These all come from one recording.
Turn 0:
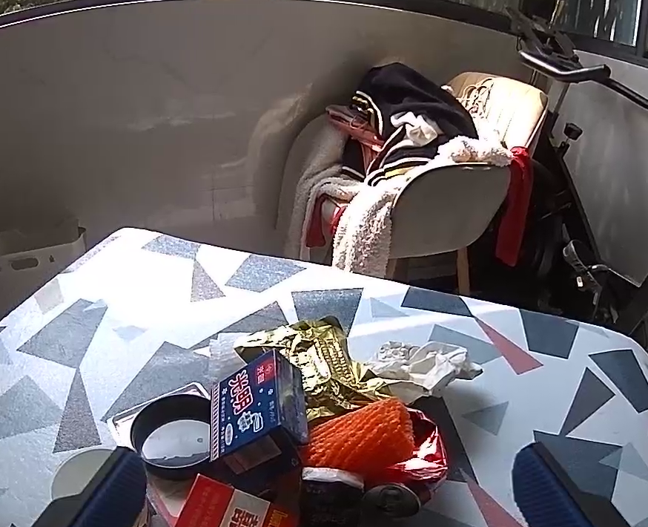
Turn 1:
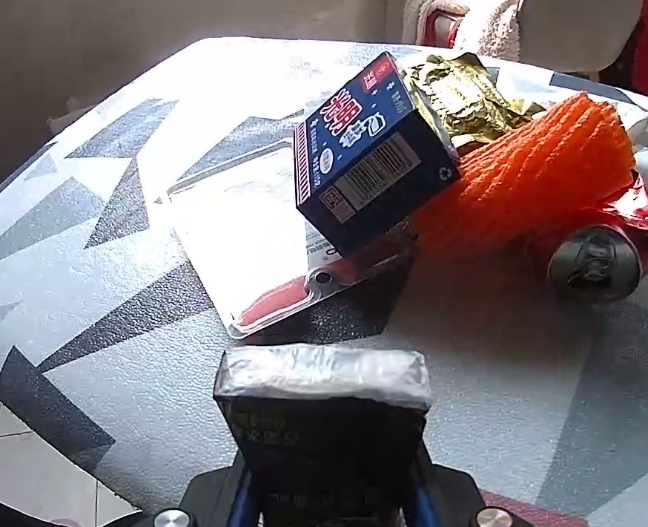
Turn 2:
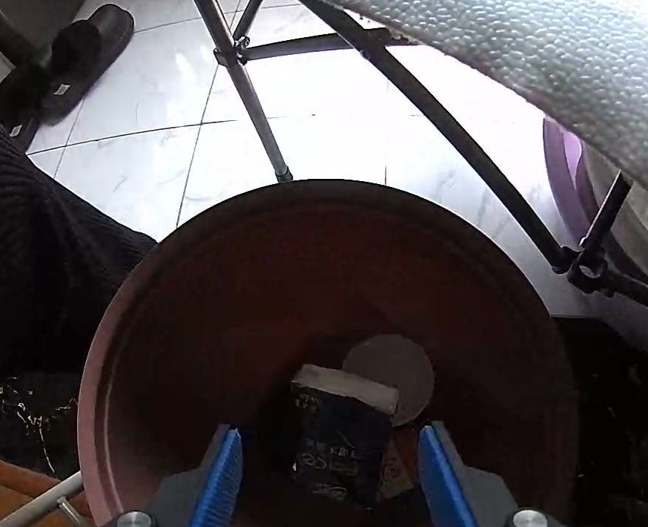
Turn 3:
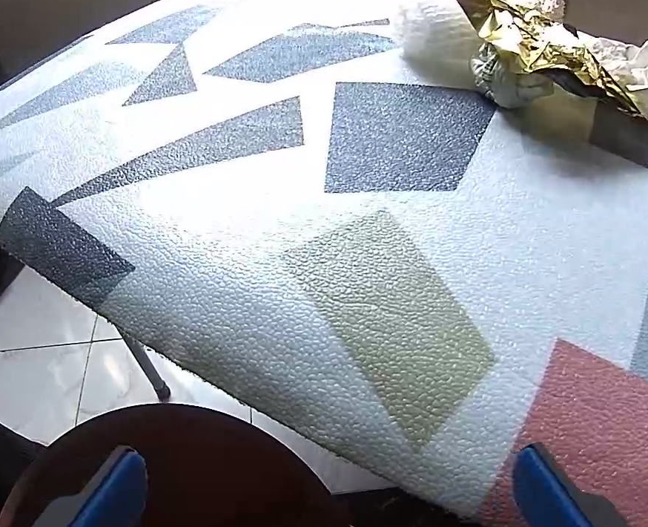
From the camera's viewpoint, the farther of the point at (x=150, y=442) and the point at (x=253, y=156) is the point at (x=150, y=442).
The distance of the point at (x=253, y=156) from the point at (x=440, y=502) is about 18 centimeters.
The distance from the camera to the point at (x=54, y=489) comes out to 26 centimeters.
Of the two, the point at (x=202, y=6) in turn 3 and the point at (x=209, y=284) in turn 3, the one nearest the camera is the point at (x=209, y=284) in turn 3.
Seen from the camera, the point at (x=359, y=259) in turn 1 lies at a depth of 24 centimeters.
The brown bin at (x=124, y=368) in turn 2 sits 24 centimeters from the camera.
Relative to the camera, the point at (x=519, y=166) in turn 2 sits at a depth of 58 centimeters.
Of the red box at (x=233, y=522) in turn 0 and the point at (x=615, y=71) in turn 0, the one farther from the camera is the point at (x=615, y=71) in turn 0.
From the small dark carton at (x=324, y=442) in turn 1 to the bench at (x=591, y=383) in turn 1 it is 16 centimeters.
